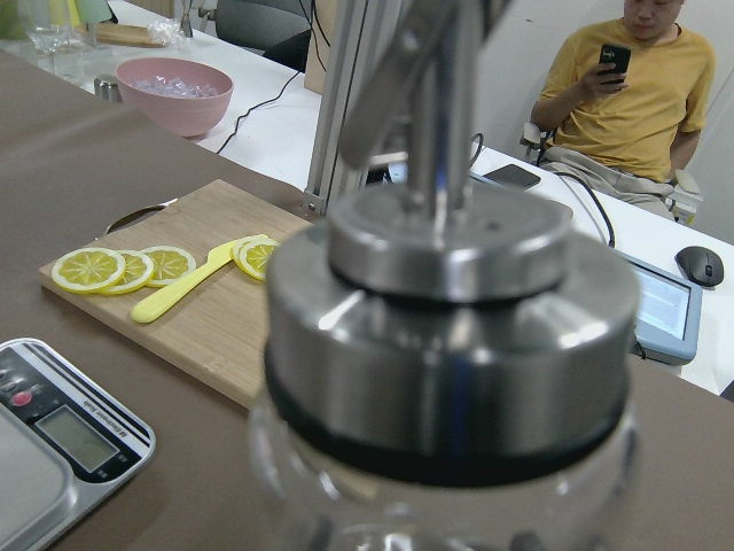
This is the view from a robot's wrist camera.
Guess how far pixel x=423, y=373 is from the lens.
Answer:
roughly 20.3 centimeters
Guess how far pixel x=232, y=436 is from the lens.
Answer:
roughly 38.5 centimeters
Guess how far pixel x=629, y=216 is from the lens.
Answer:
roughly 107.8 centimeters
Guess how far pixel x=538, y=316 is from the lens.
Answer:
roughly 23.2 centimeters
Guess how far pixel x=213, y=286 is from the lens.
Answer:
roughly 48.2 centimeters
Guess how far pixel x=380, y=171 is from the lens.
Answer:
roughly 67.6 centimeters
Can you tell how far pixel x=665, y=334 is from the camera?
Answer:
roughly 72.3 centimeters
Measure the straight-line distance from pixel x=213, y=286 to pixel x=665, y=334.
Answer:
roughly 60.2 centimeters
